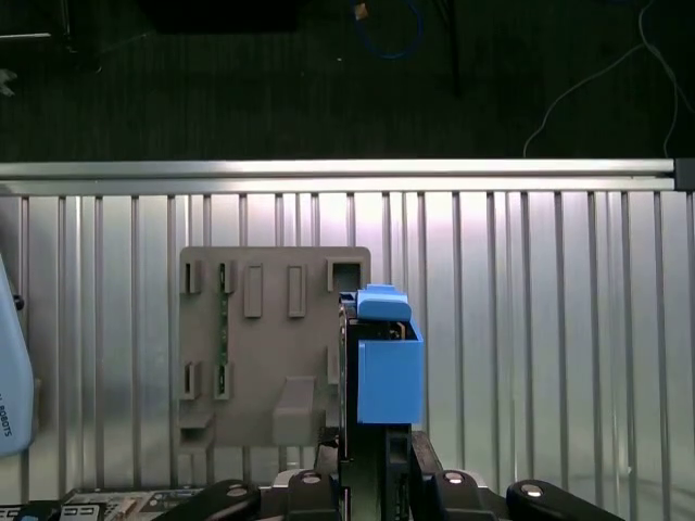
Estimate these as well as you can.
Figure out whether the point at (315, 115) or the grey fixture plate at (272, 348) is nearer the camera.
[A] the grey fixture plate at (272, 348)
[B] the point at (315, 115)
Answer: [A]
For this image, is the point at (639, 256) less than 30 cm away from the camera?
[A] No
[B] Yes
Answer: [A]
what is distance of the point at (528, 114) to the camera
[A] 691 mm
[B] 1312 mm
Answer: [B]
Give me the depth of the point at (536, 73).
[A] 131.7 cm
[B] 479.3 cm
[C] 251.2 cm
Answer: [A]
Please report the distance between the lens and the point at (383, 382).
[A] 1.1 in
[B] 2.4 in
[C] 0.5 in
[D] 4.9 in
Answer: [D]
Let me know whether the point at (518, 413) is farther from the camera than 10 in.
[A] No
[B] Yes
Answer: [B]
